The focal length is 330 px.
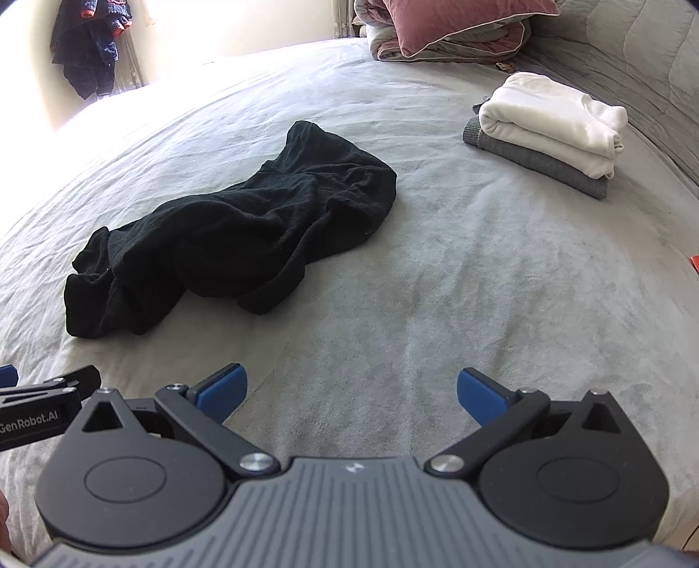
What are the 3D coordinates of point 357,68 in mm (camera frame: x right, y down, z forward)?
(12, -556, 680)

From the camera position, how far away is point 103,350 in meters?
0.207

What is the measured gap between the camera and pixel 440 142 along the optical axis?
38.1 cm

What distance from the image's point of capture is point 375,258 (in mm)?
246

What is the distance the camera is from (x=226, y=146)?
0.425 m

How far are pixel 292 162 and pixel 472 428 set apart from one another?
32.6cm

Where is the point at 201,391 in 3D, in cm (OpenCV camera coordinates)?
(-4.9, 3.3, 9.3)

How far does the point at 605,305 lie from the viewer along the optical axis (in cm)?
19.8

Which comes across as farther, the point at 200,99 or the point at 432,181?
the point at 200,99

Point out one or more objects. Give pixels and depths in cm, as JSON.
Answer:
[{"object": "folded white garment", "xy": [555, 122], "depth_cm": 27.2}]

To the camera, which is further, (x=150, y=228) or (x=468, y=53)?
(x=468, y=53)

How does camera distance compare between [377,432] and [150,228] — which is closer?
[377,432]

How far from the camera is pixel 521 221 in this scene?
0.270 metres

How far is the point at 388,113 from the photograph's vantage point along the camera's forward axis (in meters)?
0.443

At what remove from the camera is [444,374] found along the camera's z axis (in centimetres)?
18.3

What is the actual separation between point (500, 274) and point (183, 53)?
2.723 meters

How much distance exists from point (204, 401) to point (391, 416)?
0.360ft

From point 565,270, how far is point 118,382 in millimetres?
361
